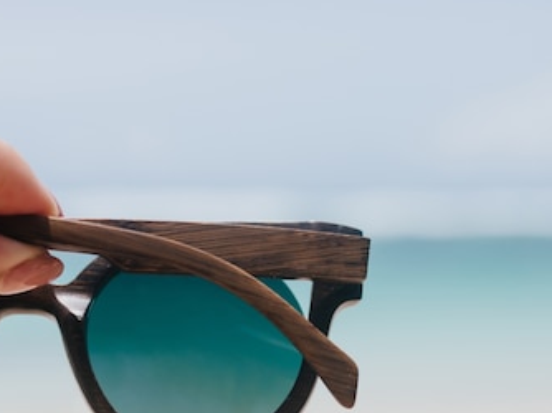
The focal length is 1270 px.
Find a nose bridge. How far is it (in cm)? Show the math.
Position in the image: (50, 301)
Edges: (2, 303), (90, 301)
Apparent size = sqrt((90 - 2)^2 + (303 - 301)^2) = 88 px
True size: about 2.1 cm
Distance = focal length * true size / apparent size = 1270 * 2.1 / 88 = 30.3 cm
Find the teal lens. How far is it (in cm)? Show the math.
Position in the image: (189, 359)
Edges: (86, 322), (290, 392)
Apparent size = sqrt((290 - 86)^2 + (392 - 322)^2) = 216 px
True size: about 5.1 cm
Distance = focal length * true size / apparent size = 1270 * 5.1 / 216 = 30.0 cm
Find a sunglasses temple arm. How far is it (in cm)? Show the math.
Position in the image: (217, 275)
Edges: (2, 232), (356, 367)
Apparent size = sqrt((356 - 2)^2 + (367 - 232)^2) = 379 px
True size: about 7.2 cm
Distance = focal length * true size / apparent size = 1270 * 7.2 / 379 = 24.1 cm
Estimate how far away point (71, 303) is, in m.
0.30
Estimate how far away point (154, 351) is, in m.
0.30
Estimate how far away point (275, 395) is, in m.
0.30
